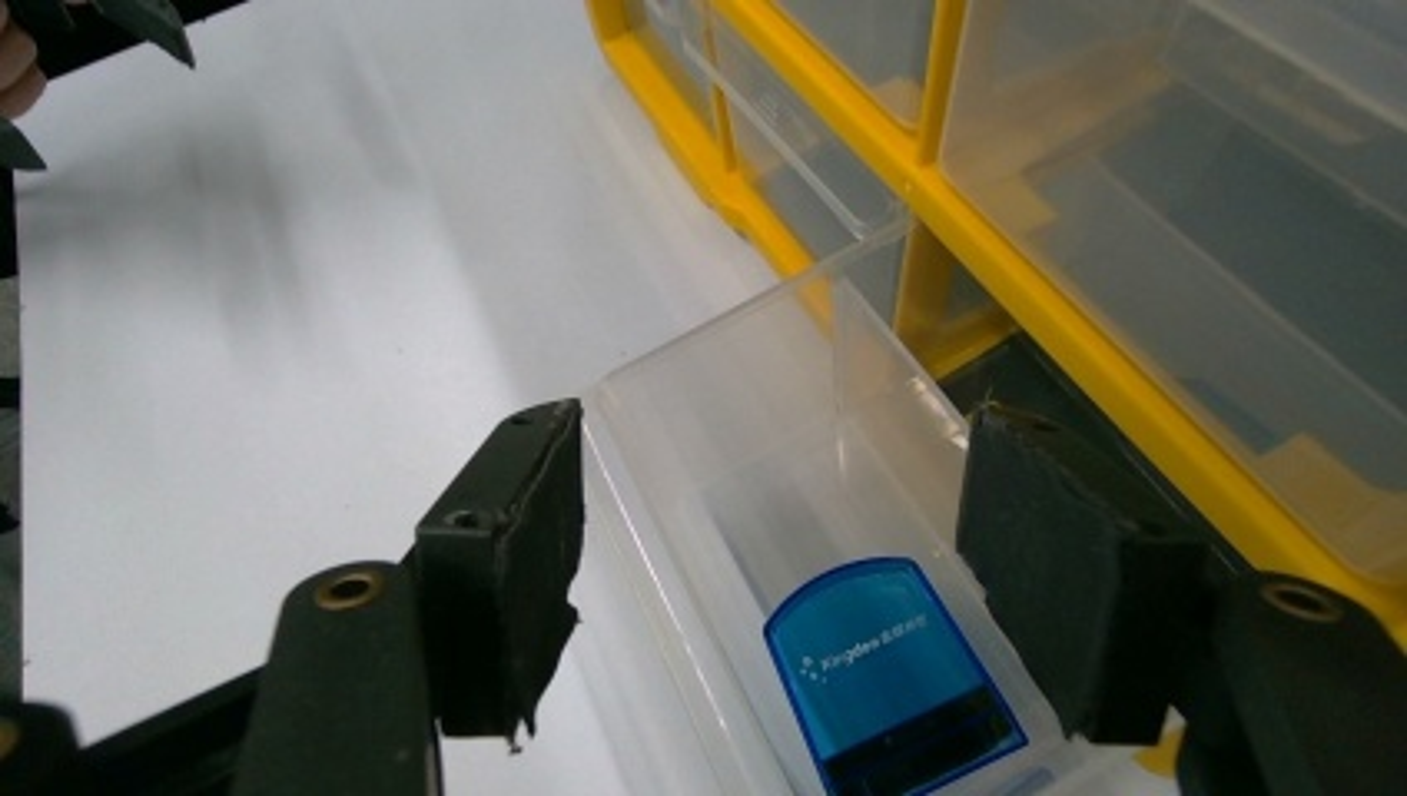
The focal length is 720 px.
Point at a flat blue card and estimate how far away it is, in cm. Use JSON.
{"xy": [887, 671], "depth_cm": 18.3}
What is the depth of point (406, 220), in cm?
36.5
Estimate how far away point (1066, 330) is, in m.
0.144
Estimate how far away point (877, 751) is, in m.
0.175
